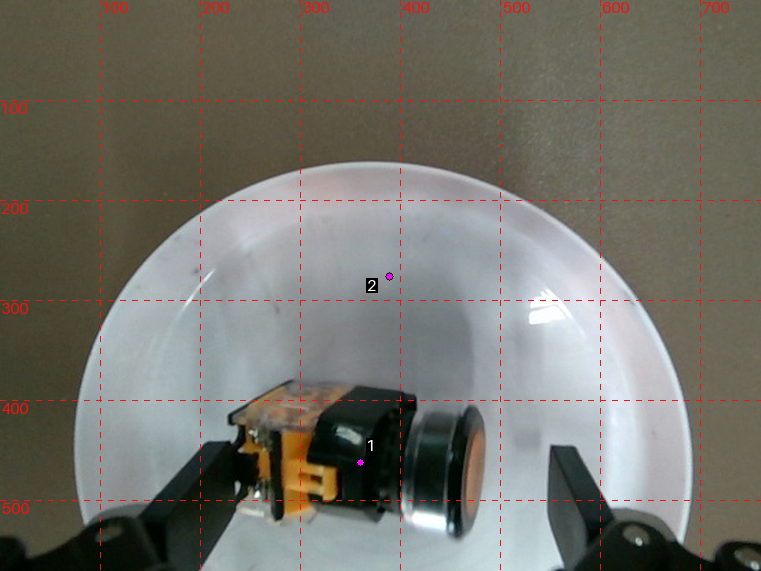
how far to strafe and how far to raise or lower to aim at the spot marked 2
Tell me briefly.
About 0.3 cm to the left and 5.5 cm up.
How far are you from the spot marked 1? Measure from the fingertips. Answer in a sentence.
The fingertips are 3.2 cm from the spot marked 1.
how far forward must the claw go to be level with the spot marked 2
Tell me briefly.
Roughly 1.2 cm.
